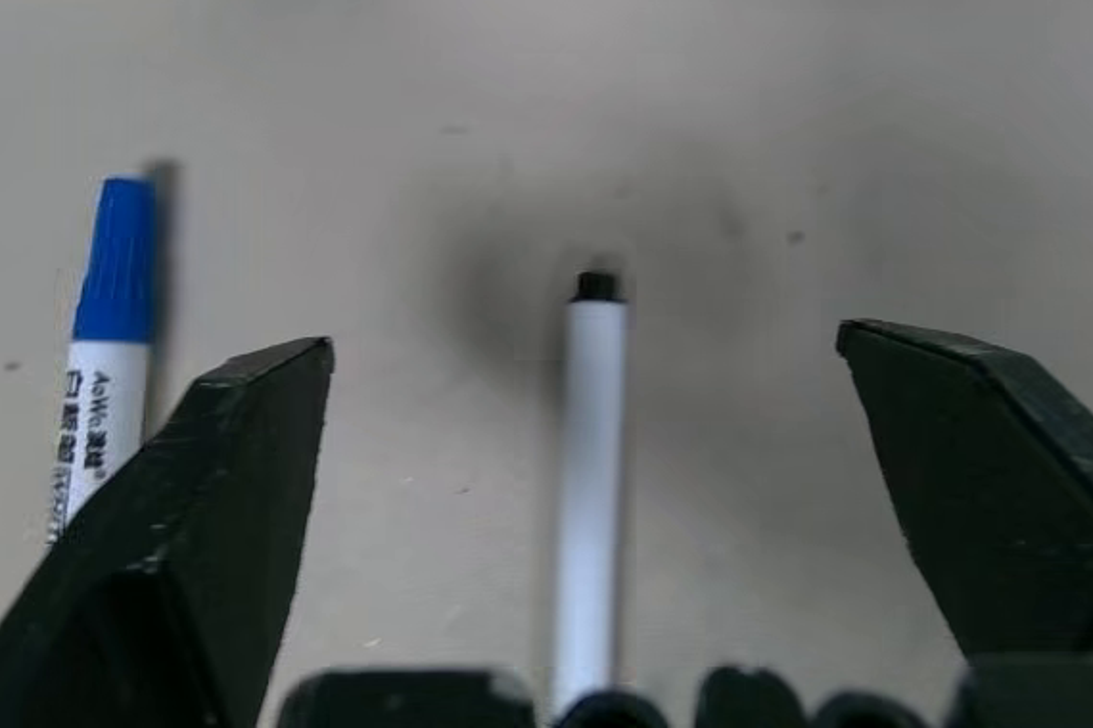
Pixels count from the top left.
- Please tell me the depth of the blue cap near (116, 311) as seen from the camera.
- 14.2 cm.
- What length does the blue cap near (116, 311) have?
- 3.1 cm.
